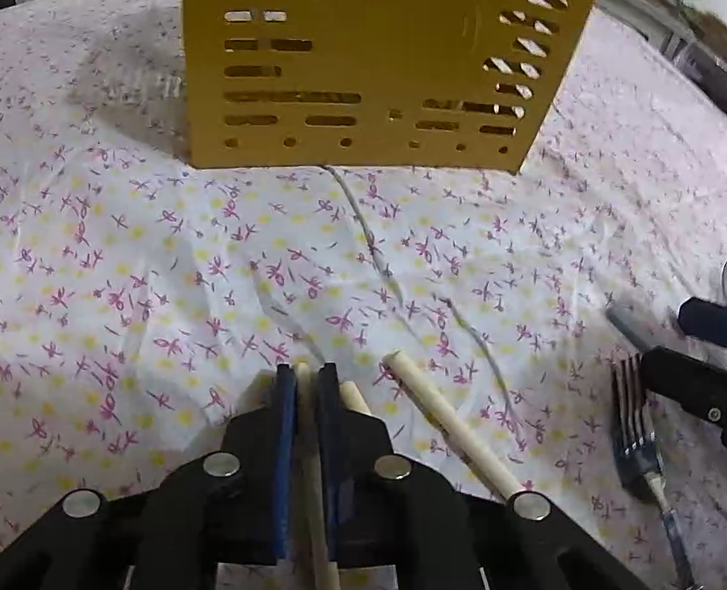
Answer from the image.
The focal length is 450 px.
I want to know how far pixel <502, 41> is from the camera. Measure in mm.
144 mm
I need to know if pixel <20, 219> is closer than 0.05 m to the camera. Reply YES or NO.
NO
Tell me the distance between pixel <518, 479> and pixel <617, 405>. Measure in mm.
54 mm
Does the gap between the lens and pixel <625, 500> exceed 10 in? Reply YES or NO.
NO
